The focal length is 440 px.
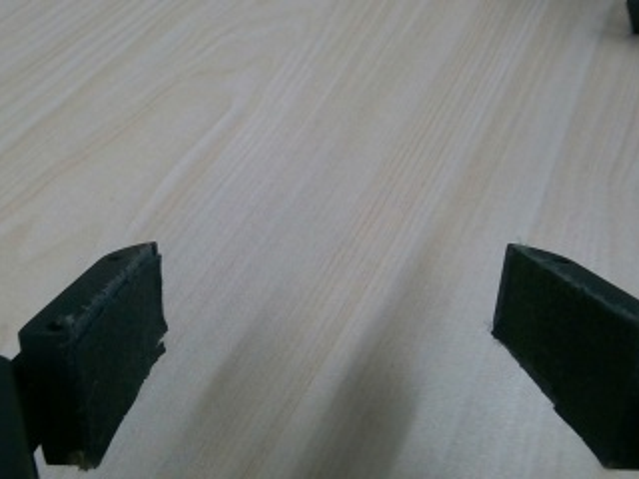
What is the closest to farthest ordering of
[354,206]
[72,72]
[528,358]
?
[528,358], [354,206], [72,72]

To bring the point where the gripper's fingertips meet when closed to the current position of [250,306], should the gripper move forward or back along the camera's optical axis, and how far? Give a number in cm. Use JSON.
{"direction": "forward", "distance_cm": 2.3}

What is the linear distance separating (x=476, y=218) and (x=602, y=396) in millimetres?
94

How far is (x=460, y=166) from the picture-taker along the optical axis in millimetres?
170

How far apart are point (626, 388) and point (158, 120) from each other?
0.166 meters

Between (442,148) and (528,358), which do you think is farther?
(442,148)

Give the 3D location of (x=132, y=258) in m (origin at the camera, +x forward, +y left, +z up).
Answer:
(0.082, 0.036, -0.004)

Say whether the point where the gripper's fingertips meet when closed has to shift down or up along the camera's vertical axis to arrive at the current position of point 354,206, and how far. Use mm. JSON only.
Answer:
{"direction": "up", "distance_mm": 19}

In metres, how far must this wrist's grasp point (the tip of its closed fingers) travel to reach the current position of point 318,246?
0.035

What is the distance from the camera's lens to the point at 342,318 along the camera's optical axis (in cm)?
13.8

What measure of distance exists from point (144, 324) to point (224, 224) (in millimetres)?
70

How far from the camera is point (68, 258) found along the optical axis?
5.46 inches

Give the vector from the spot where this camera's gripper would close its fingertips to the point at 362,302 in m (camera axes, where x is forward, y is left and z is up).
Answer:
(0.027, -0.011, -0.013)

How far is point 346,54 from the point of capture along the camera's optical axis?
0.196 m

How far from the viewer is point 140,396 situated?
0.398ft

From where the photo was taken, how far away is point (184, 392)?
0.123 m

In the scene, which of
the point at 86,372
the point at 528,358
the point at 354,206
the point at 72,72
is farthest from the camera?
the point at 72,72

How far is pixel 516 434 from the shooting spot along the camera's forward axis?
126 mm

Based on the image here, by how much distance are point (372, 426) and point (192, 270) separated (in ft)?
0.239

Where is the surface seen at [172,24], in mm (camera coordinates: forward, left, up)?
(198, 69, 101)

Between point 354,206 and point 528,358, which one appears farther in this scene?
point 354,206

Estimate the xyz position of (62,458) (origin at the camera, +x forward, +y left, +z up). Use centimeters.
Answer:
(6.4, 4.0, -3.4)

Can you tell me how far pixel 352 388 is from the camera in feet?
0.420

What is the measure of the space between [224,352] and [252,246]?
37 mm

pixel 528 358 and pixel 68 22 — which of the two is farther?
pixel 68 22

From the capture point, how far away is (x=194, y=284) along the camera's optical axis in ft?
0.454

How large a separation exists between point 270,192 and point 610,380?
11.4cm
